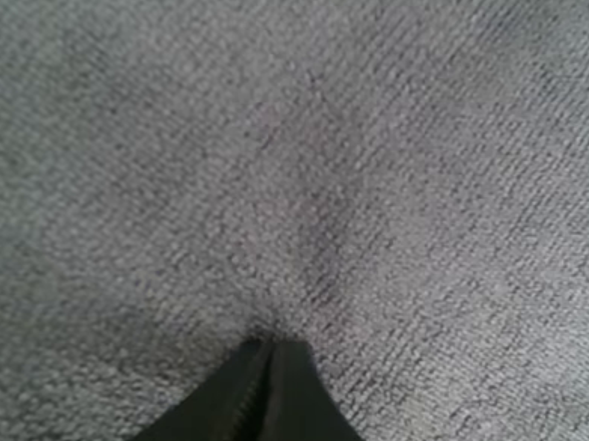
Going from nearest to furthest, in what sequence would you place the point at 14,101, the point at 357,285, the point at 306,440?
the point at 306,440, the point at 14,101, the point at 357,285

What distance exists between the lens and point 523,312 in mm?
126

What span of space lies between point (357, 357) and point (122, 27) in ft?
0.247

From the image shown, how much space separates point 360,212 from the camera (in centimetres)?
11.9

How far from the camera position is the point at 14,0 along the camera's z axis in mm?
95

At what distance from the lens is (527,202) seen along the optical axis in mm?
128

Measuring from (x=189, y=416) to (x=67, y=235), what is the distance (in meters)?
0.039

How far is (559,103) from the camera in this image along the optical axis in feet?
0.425

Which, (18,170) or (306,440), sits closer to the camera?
(306,440)

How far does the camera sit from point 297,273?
4.50 inches

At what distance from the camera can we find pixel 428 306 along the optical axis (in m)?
0.122

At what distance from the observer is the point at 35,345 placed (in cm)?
10.2

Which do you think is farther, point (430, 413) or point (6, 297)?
point (430, 413)

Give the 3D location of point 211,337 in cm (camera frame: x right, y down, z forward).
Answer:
(-1.5, 2.2, 11.1)

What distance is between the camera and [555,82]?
12.9 centimetres

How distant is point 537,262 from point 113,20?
9.8cm

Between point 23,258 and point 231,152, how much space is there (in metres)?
0.039

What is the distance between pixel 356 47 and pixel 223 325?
60 mm

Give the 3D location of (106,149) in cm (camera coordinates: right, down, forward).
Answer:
(-3.2, -1.2, 10.3)

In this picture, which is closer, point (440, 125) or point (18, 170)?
point (18, 170)

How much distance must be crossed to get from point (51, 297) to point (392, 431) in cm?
7.0

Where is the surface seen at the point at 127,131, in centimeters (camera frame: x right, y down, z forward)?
(-2.9, -1.5, 10.4)

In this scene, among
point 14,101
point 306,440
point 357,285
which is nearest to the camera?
point 306,440
